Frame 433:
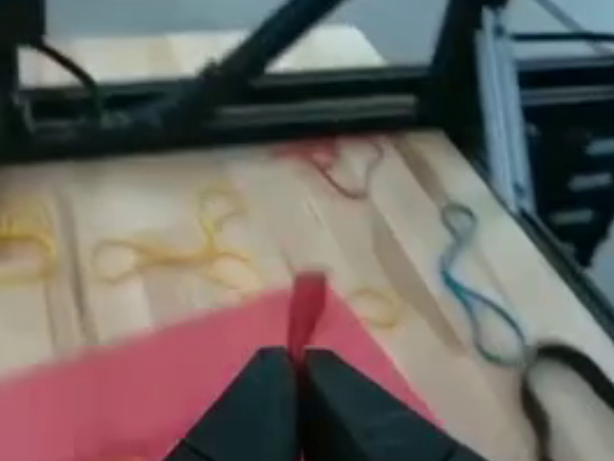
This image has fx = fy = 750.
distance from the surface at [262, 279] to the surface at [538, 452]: 0.185 meters.
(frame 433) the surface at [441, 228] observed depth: 0.539 meters.
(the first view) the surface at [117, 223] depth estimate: 0.486 meters.
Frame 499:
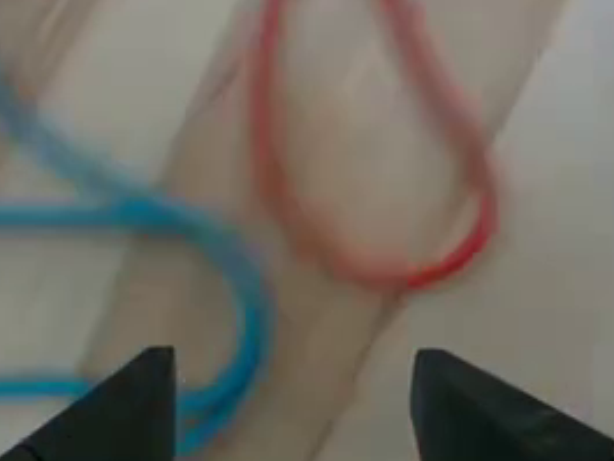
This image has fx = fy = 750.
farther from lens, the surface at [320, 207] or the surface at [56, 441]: The surface at [320, 207].
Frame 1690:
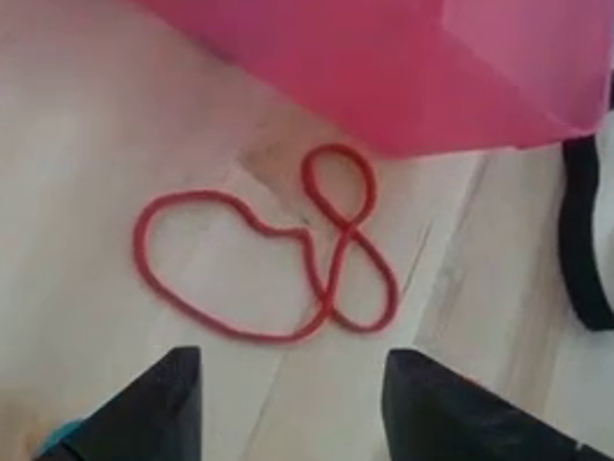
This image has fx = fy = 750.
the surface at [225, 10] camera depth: 0.204 meters.
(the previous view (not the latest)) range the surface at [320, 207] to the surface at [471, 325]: 0.030 meters.
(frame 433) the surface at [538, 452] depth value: 0.408 meters.
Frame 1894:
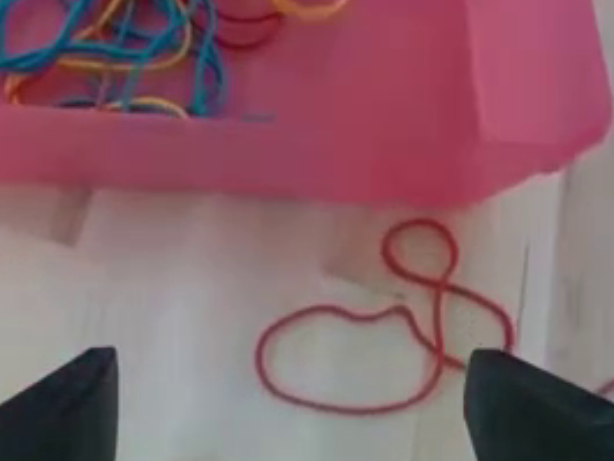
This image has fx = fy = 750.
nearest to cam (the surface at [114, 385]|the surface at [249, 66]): The surface at [114, 385].
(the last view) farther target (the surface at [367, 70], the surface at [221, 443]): The surface at [367, 70].
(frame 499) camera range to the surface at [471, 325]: 0.119 meters.
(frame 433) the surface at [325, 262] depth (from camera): 0.492 meters.
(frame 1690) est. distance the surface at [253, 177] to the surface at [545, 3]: 0.118 meters.
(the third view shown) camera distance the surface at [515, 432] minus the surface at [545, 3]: -0.183 meters.
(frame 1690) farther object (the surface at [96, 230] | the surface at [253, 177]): The surface at [253, 177].
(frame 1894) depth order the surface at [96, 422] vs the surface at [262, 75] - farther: The surface at [262, 75].
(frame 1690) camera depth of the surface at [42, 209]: 0.186 meters.
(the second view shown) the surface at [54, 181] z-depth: 0.110 meters.
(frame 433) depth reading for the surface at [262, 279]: 0.471 meters.
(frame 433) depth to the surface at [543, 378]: 0.450 meters.
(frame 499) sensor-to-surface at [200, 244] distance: 0.114 meters.
